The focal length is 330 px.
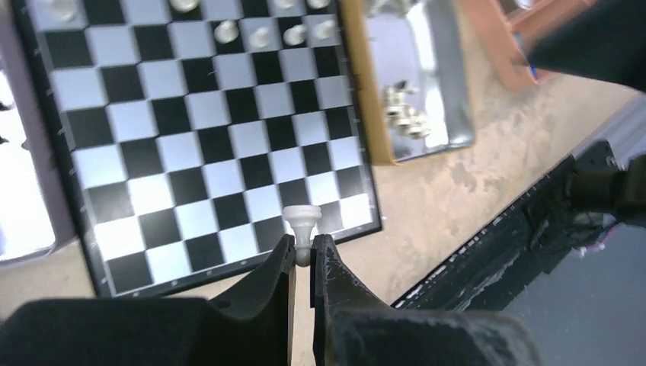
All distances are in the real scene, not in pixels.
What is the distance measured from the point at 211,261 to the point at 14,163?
0.176 meters

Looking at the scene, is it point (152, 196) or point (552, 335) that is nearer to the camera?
point (152, 196)

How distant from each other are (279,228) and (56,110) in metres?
0.209

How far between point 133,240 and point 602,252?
658mm

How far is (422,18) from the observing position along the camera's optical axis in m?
0.389

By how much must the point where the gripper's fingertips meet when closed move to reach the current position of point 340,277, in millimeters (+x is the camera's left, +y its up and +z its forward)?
(-11, -1, -56)

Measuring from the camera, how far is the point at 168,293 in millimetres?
295

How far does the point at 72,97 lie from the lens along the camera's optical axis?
0.263m

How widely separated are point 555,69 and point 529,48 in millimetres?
24

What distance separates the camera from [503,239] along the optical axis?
1.474 feet

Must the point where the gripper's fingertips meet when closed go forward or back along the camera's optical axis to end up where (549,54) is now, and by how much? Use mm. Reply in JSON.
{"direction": "forward", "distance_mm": 26}

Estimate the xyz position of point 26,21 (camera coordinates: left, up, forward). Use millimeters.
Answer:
(233, 127, 252)

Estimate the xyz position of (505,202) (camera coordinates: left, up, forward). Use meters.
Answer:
(-0.248, -0.023, 0.455)

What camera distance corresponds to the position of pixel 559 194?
47.3cm

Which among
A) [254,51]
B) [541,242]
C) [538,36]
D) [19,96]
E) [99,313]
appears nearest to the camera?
[99,313]

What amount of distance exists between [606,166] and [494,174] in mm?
220

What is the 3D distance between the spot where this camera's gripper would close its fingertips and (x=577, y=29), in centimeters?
17.5

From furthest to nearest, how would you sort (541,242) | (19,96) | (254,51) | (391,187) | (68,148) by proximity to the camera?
1. (541,242)
2. (391,187)
3. (254,51)
4. (68,148)
5. (19,96)

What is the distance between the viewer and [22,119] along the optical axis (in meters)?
0.229

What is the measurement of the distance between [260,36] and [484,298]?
0.419m

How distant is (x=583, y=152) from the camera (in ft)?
1.636

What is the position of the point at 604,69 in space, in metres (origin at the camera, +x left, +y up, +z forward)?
(-0.159, 0.067, 0.186)

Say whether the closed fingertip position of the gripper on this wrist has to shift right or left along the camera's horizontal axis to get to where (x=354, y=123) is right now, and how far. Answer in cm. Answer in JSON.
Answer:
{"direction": "right", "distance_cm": 3.6}

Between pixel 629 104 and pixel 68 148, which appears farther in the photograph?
pixel 629 104

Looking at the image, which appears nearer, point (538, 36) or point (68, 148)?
point (538, 36)

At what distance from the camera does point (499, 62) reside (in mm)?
427

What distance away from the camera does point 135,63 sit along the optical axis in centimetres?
27.8
